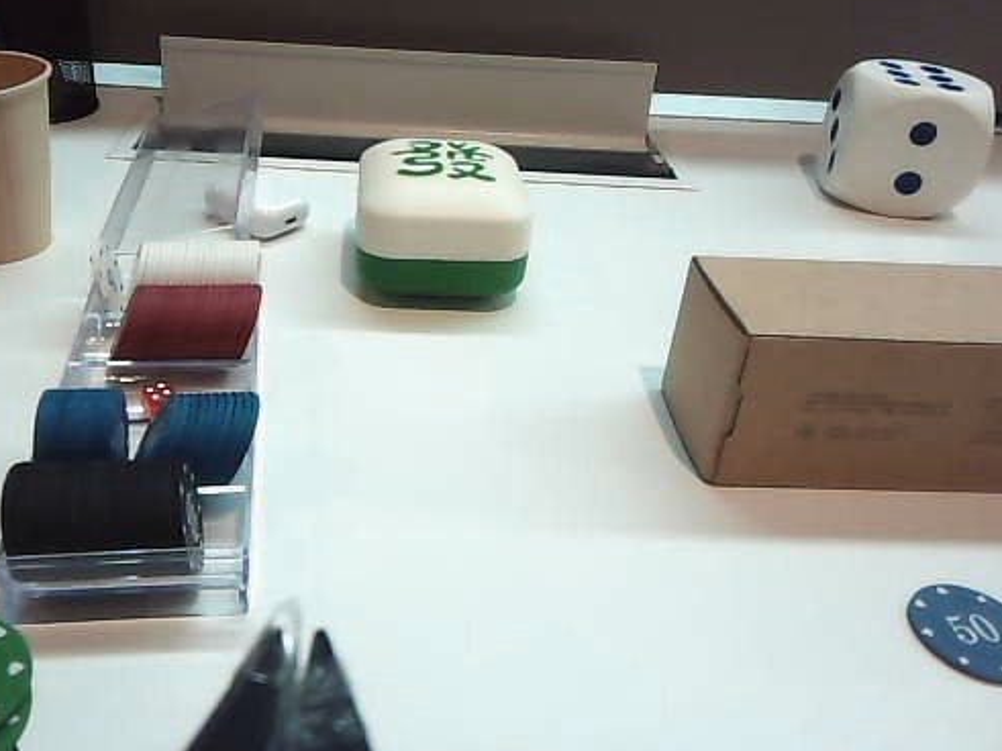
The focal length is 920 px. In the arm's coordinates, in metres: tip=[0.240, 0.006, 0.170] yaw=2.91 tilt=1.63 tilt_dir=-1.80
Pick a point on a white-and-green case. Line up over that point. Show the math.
White-and-green case: pixel (441, 221)
Spot straight below the gripper: below the image
Offset right in the image ≈ 0.035 m
Offset up in the image ≈ 0.338 m
Image right, in the arm's axes = (cos(yaw), sin(yaw)) = (cos(2.91), sin(2.91)) = (-0.973, 0.230)
Image up, in the arm's axes = (-sin(yaw), cos(yaw)) = (-0.230, -0.973)
Move = offset right · image right + offset up · image up = 0.035 · (-0.973, 0.230) + 0.338 · (-0.230, -0.973) = (-0.112, -0.321) m
Goal = tip + move = (0.240, 0.006) + (-0.112, -0.321) = (0.128, -0.315) m
Length of the move = √((-0.112)² + (-0.321)²) = 0.340 m
Already lined up (within 0.02 m)? 0.340 ≥ 0.02, so no
